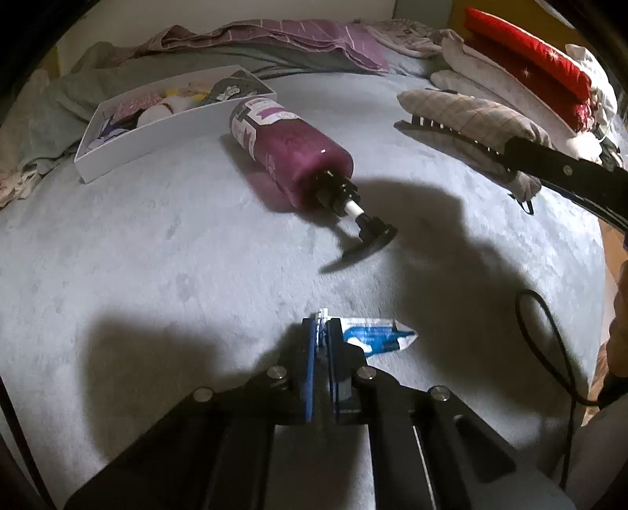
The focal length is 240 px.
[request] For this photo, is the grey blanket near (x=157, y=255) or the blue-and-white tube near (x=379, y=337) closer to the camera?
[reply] the blue-and-white tube
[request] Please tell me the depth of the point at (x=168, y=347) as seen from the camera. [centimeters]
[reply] 11 centimeters
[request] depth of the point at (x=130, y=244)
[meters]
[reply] 0.14 meters
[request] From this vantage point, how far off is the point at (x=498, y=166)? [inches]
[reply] 4 inches
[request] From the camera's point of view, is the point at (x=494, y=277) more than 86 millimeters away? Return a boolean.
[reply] true
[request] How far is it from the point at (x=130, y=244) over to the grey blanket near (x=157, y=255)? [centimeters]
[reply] 3 centimeters
